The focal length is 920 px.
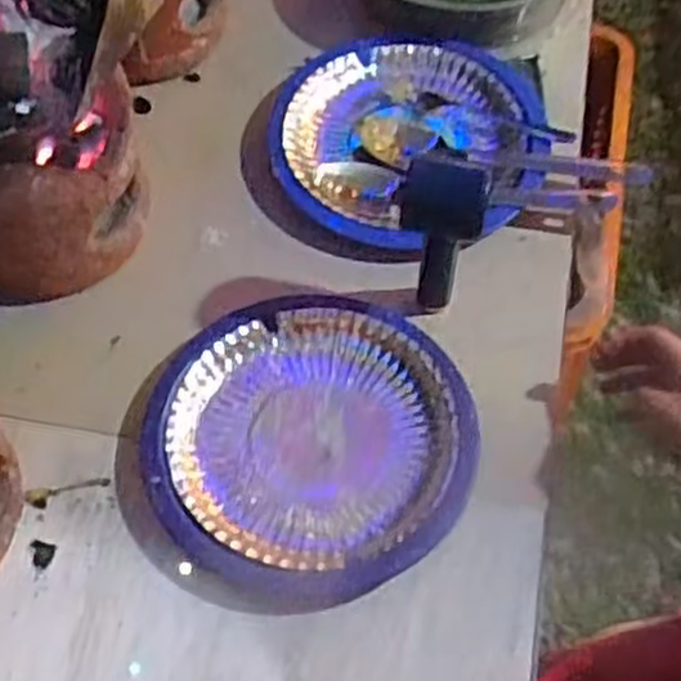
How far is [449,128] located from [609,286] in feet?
0.861

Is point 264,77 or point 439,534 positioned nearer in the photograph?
point 439,534

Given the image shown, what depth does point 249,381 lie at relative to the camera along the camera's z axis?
73.9 centimetres

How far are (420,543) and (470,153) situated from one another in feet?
1.250

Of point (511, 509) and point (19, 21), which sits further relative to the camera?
point (511, 509)

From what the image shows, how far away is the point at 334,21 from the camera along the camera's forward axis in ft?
3.053

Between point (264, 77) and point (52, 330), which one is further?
point (264, 77)

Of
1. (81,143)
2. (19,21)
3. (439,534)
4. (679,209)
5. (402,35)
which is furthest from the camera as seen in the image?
(679,209)

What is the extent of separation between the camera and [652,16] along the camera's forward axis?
2.031 metres

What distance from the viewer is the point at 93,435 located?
2.376 feet

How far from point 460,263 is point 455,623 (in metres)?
0.301

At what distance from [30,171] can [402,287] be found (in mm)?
317

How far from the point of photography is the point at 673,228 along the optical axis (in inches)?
68.39

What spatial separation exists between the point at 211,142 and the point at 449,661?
51.9 centimetres

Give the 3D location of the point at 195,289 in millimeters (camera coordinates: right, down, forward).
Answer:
(-125, -44, 793)

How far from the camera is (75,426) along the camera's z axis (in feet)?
2.397

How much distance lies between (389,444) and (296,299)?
14.5 centimetres

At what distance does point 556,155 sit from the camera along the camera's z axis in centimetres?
84.8

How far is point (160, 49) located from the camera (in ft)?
2.925

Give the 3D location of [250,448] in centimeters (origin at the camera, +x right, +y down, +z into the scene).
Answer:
(-7.0, 8.4, 71.2)

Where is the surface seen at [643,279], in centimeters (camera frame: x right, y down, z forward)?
(54.5, -10.8, 169.5)

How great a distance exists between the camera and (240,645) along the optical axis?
632mm

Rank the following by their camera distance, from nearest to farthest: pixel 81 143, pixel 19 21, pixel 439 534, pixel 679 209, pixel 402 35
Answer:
1. pixel 19 21
2. pixel 439 534
3. pixel 81 143
4. pixel 402 35
5. pixel 679 209
